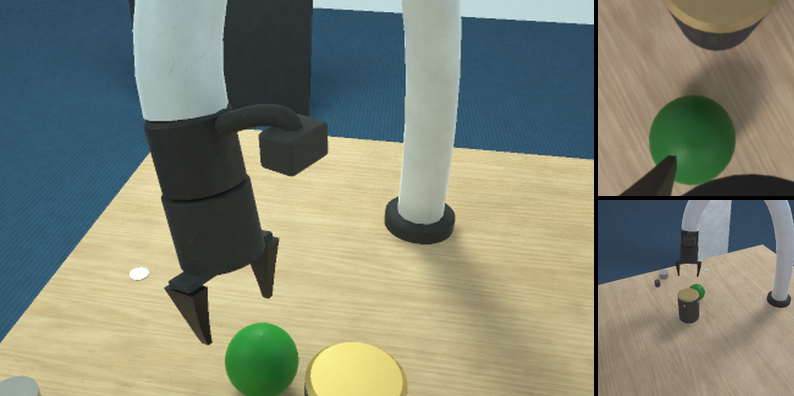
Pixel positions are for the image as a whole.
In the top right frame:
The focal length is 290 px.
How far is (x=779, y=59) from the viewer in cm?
25.5

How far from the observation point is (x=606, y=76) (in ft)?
0.87

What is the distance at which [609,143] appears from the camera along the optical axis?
269mm

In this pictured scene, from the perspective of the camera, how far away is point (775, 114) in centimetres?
25.9

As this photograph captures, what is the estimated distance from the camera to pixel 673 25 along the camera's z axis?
0.26 metres
